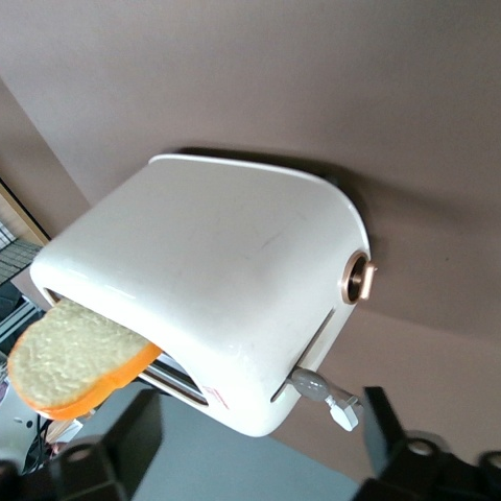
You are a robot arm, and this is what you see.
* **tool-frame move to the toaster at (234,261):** Left: 2.4 centimetres, up: 3.6 centimetres, forward: 8.9 centimetres
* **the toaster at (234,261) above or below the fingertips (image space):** Above
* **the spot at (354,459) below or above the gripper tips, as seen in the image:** Below
